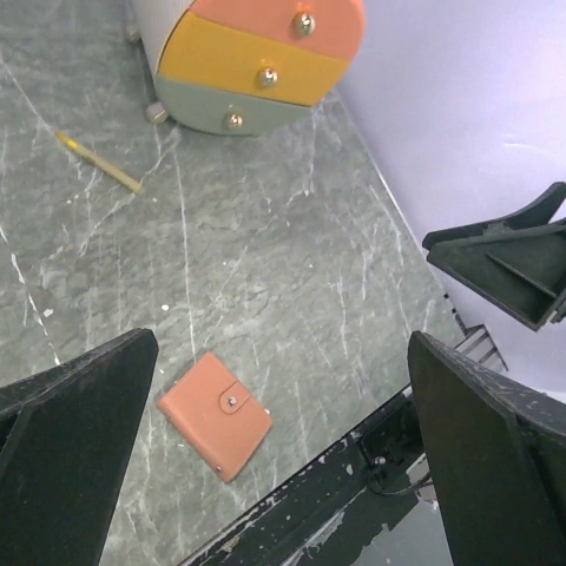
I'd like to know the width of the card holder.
10 cm.

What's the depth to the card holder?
46 cm.

